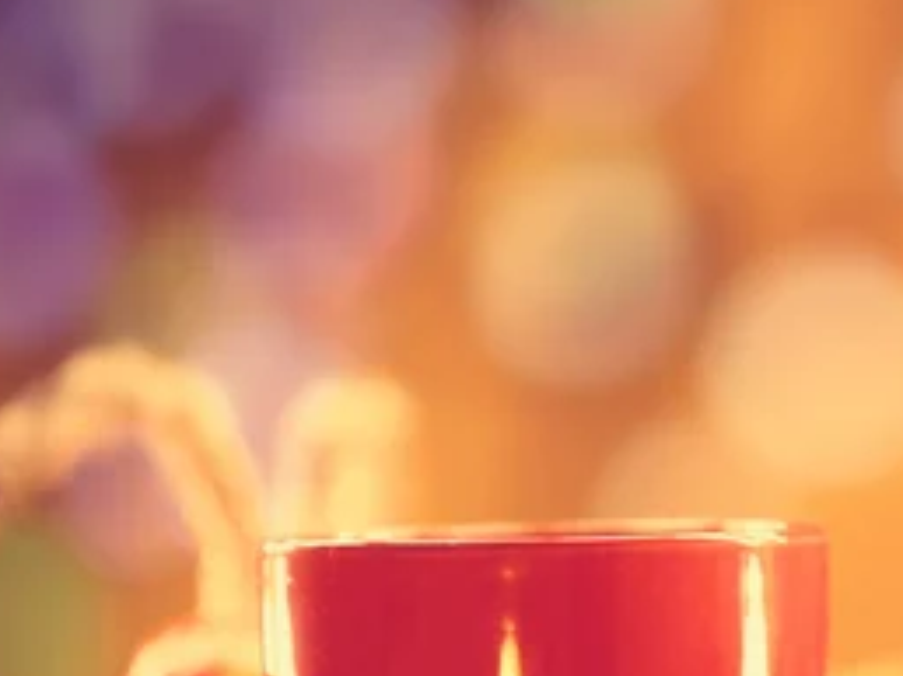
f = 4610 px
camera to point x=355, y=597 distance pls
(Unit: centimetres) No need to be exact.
68 cm or so.
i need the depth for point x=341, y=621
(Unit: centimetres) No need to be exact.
About 68 cm.
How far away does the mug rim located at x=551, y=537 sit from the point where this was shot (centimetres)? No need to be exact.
68 cm from the camera.
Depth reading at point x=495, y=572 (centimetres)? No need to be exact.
Close to 67 cm.
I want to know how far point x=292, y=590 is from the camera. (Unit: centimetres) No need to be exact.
It's about 68 cm away.
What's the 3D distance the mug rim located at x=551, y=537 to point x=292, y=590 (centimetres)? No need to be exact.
It's about 4 cm.
